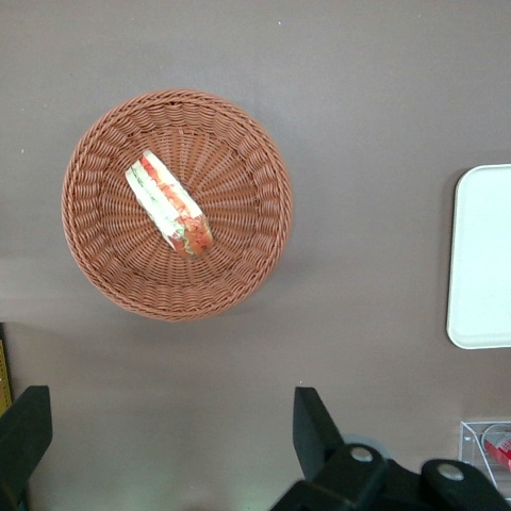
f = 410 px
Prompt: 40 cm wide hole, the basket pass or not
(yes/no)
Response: Yes.

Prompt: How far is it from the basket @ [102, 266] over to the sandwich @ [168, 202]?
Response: 14.9 cm.

